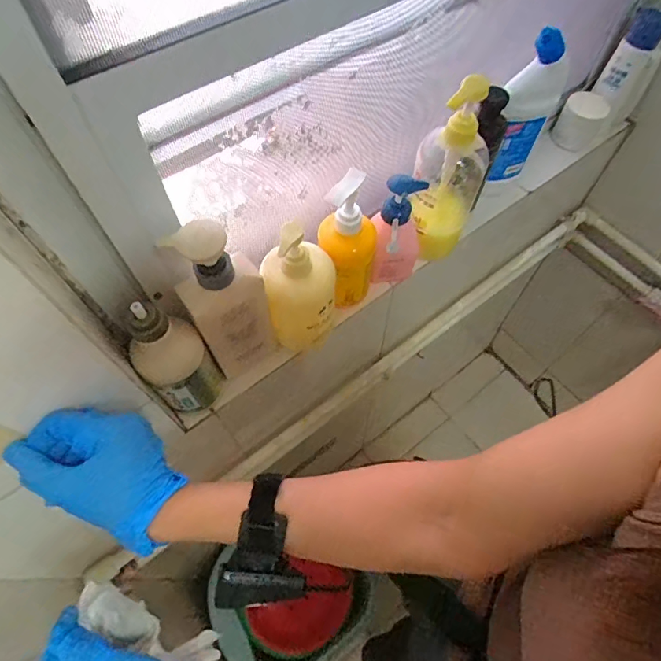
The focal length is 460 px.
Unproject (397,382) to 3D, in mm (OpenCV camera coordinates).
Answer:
(238, 183, 1612)

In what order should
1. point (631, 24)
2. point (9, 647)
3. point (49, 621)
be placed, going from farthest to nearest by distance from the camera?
1. point (631, 24)
2. point (49, 621)
3. point (9, 647)

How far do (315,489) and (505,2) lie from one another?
0.500m

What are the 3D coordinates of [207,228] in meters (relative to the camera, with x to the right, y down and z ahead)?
(-0.106, -0.088, 0.396)

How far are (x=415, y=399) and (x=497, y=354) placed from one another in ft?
1.116

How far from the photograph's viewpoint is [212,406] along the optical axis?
1.872ft

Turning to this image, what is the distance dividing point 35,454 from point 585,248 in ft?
3.731

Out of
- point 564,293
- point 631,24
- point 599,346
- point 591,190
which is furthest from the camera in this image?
point 564,293

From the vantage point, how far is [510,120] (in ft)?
2.002

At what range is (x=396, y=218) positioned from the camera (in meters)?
0.556

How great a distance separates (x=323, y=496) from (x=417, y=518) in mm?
75

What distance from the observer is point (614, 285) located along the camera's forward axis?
1.073 metres

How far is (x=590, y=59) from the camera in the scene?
77.7 centimetres

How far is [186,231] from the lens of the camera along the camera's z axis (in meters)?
0.392

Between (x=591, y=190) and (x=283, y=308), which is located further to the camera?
(x=591, y=190)

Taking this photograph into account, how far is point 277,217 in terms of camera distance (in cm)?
51.4

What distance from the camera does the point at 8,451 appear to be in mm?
359

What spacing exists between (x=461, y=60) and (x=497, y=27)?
0.071 meters

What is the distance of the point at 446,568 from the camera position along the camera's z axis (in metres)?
0.348

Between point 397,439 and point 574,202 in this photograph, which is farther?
point 397,439

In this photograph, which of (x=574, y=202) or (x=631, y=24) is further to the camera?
(x=574, y=202)

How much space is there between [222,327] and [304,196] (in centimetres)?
18.0

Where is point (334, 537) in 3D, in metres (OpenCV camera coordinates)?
(0.003, 0.166, 0.367)
